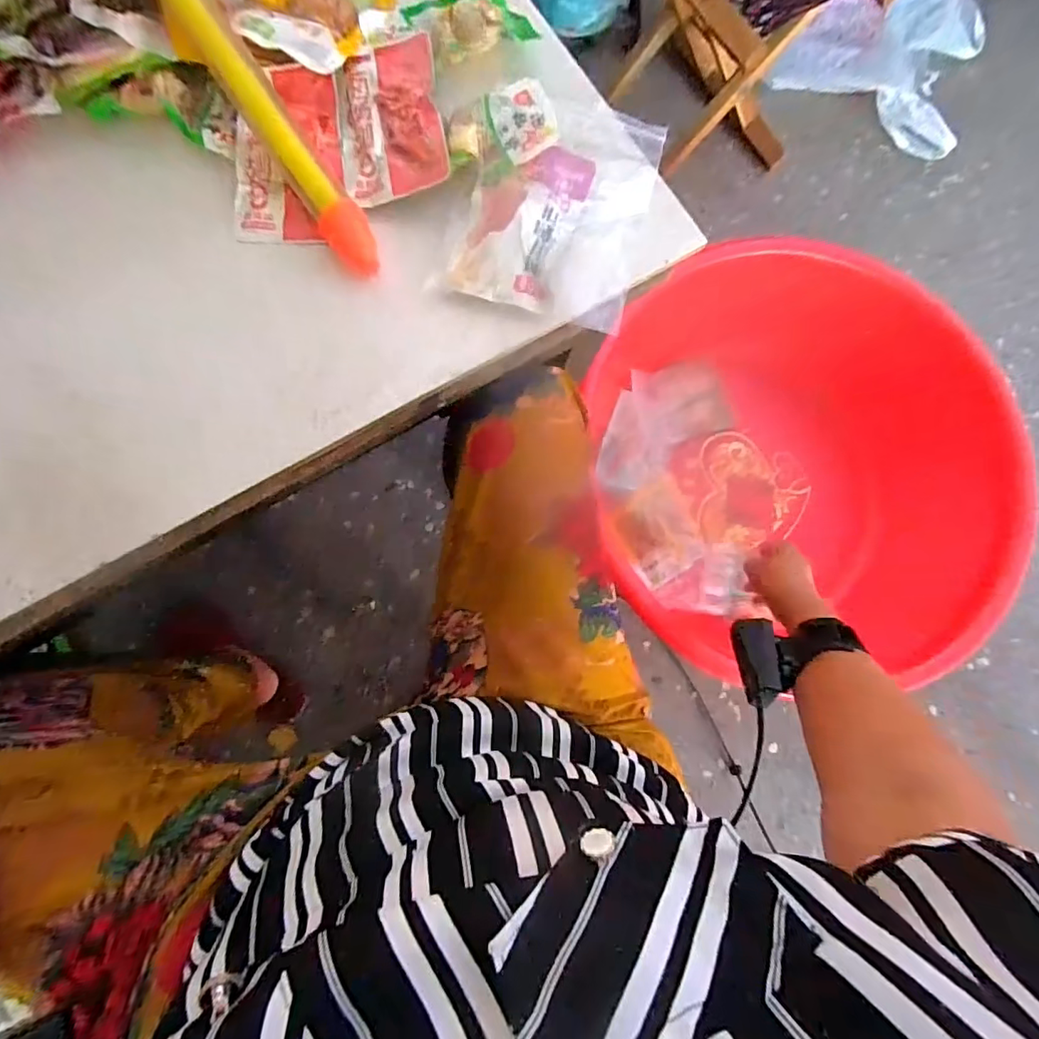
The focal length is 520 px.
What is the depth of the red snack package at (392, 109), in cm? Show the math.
Opposite edges: (376, 46), (402, 198)
True size ≈ 11.4 cm
Size in the image = √((402 − 376)² + (198 − 46)²) = 154 px
Depth = focal length × true size ÷ size in the image = 520 × 11.4 ÷ 154 = 38.5 cm
